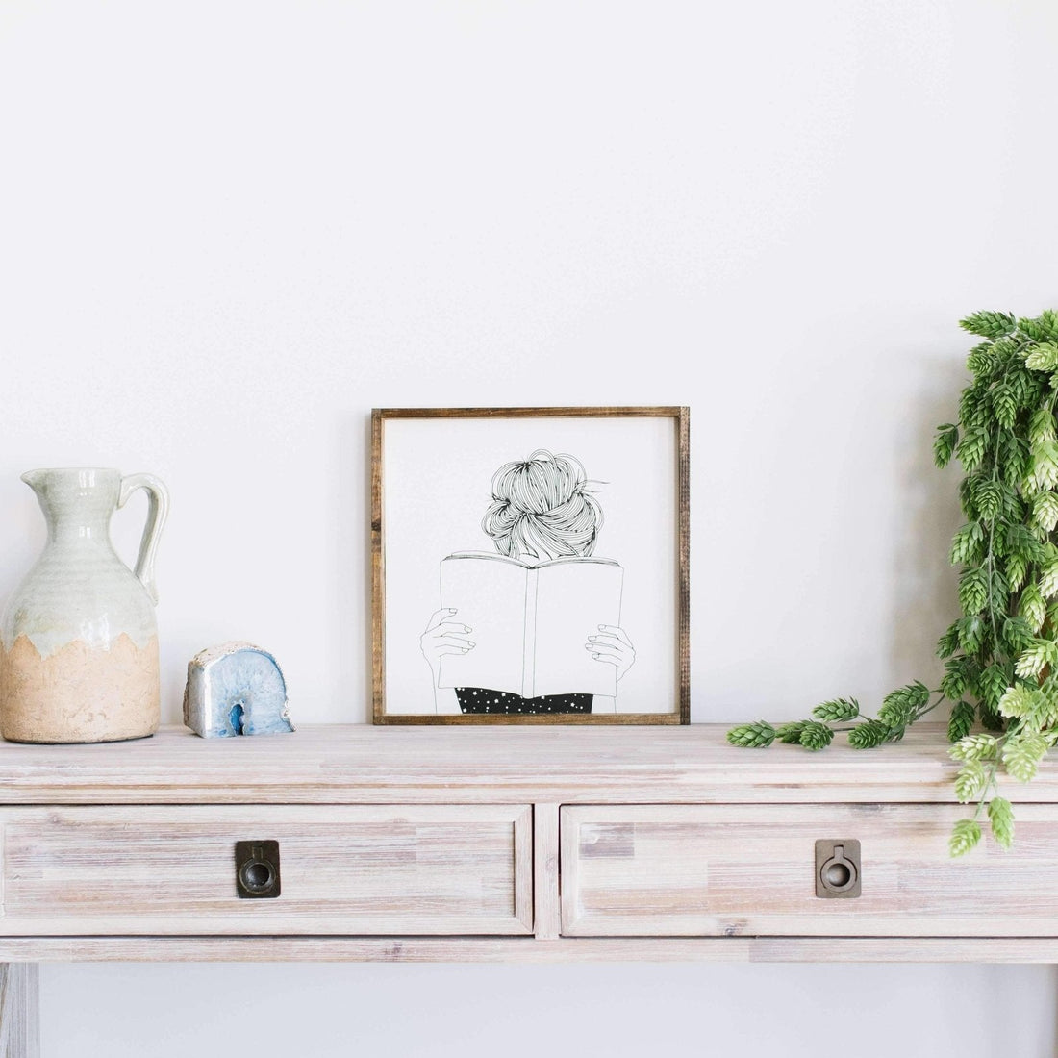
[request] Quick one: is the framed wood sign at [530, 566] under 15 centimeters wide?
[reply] No.
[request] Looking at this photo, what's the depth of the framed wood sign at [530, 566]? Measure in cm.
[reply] 161.6 centimeters.
